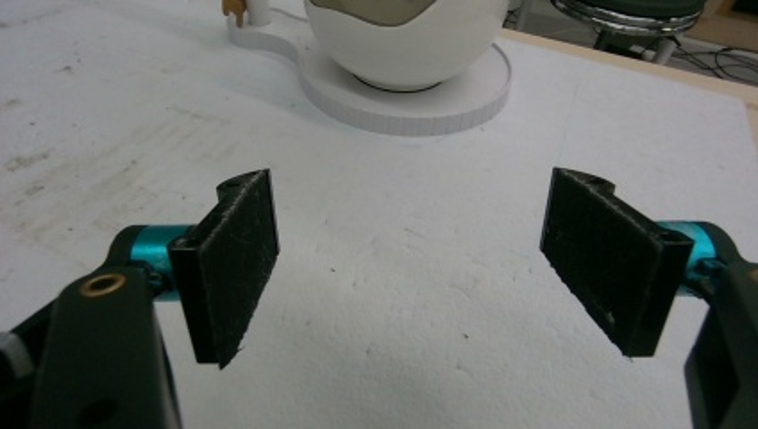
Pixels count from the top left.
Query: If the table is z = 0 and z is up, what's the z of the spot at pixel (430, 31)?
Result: 67 millimeters
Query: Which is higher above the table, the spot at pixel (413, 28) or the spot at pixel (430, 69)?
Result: the spot at pixel (413, 28)
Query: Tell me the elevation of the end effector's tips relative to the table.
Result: 71 millimeters
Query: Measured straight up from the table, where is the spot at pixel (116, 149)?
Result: 0 millimeters
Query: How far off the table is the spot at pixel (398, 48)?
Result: 56 millimeters
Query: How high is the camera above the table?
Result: 158 millimeters
